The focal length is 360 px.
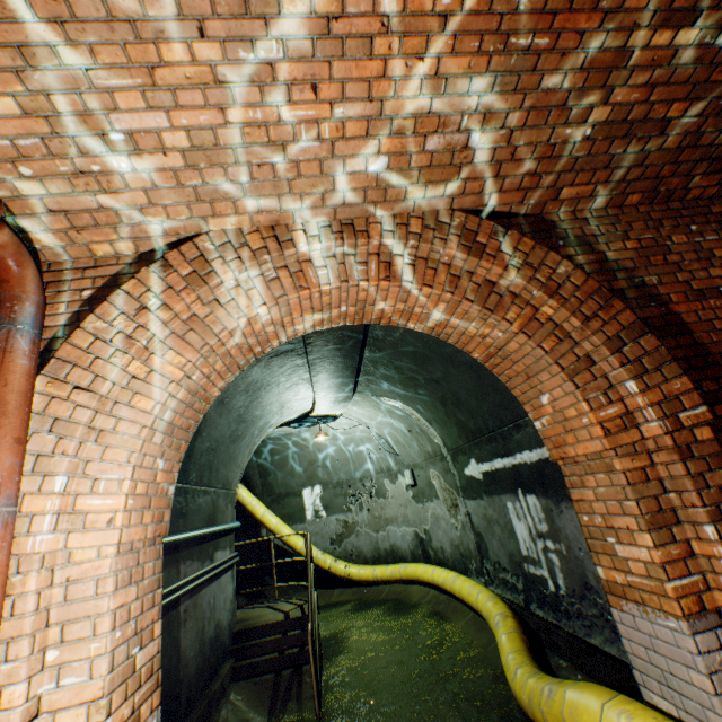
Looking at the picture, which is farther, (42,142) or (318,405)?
(318,405)

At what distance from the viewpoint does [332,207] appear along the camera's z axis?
8.87 ft

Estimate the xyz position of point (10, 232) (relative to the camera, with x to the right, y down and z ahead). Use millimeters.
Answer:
(-2013, -736, 2074)

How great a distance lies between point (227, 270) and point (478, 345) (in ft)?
7.09

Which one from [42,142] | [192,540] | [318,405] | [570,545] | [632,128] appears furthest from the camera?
[318,405]

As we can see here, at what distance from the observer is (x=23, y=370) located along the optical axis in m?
2.04

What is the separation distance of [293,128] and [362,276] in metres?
1.07

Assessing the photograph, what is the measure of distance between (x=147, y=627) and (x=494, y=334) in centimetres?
317

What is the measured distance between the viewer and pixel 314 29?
72.8 inches

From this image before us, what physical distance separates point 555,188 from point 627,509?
8.08 feet

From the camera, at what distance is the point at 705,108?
8.61 ft

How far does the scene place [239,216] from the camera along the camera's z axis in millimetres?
2623

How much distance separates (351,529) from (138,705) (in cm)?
934

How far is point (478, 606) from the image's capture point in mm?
5961

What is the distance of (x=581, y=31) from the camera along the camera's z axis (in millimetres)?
2074

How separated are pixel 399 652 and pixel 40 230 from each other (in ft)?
25.7

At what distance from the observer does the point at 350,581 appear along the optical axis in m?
10.4

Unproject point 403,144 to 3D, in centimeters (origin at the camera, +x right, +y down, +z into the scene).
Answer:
(28, -145, 243)

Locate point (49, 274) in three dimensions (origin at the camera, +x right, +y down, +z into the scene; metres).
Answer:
(-2.25, -0.62, 2.60)

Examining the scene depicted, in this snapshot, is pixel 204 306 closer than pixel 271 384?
Yes

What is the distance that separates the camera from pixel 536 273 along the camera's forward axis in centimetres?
276

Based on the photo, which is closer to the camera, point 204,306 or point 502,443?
point 204,306

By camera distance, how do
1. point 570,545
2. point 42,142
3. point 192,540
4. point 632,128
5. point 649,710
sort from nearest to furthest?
point 42,142 < point 649,710 < point 632,128 < point 570,545 < point 192,540
